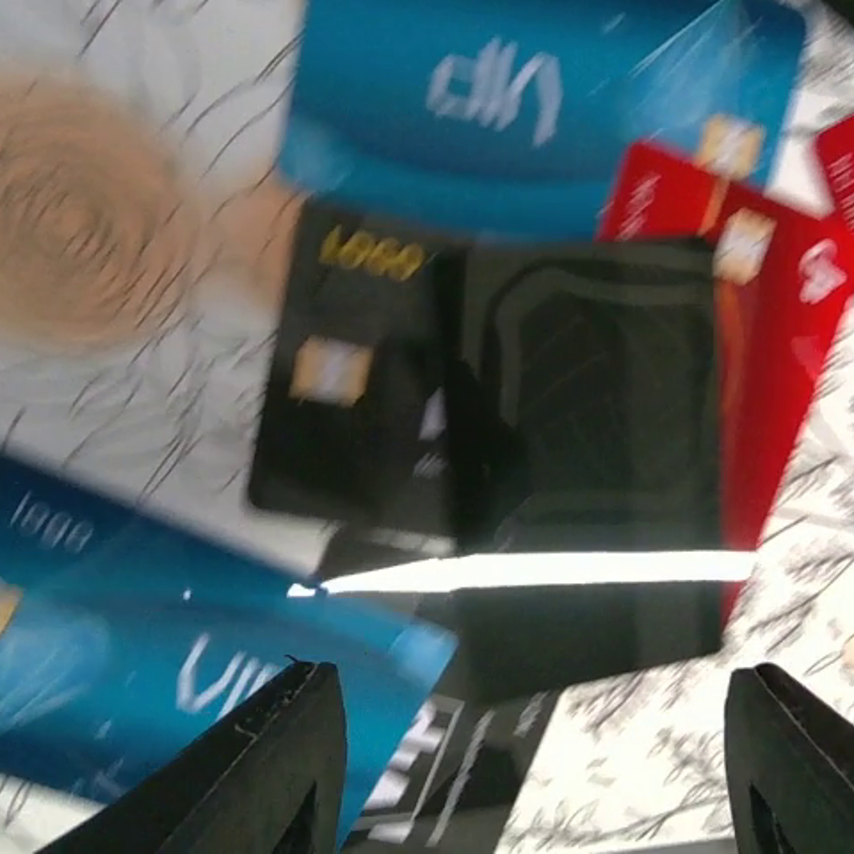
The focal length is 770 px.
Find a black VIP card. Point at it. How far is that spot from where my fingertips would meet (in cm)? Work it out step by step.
Where the fingertips would meet: at (539, 703), depth: about 9.5 cm
Black VIP card: at (580, 390), depth: about 14.1 cm
Ahead = object depth - fingertip depth = 14.1 - 9.5 = 4.6 cm
Right of the fingertips: about 0.8 cm
Down from the fingertips: about -4.1 cm
Total distance = sqrt(ahead^2 + right^2 + down^2) = sqrt(4.6^2 + 0.8^2 + (-4.1)^2) = 6.2 cm
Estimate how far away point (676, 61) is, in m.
0.133
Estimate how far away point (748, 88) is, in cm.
13.8
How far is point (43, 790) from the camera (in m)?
0.132
